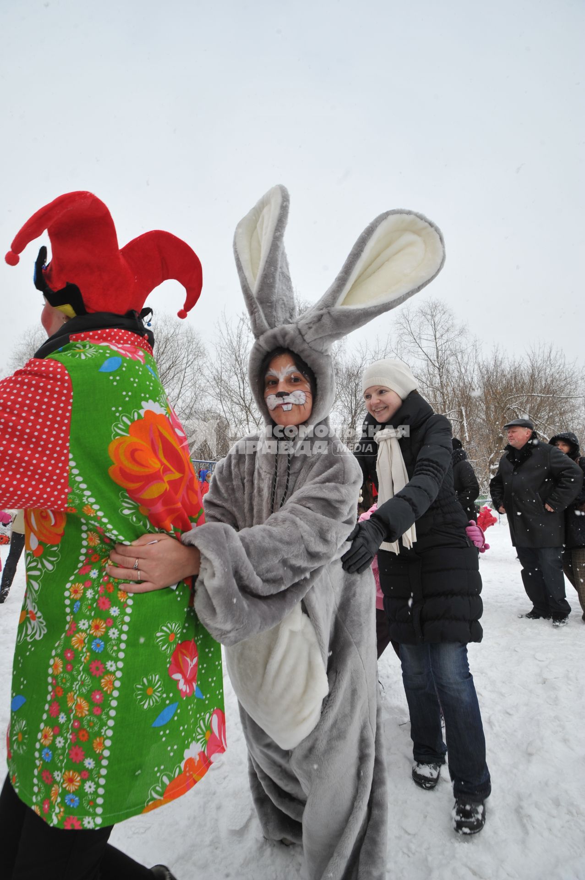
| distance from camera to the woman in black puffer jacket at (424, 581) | 1.9 metres |
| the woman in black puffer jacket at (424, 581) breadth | 0.5 metres |
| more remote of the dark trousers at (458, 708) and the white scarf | the white scarf |
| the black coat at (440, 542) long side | 0.9 metres |
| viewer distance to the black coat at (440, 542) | 1.9 metres |
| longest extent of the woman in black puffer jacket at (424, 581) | 1.7 metres |
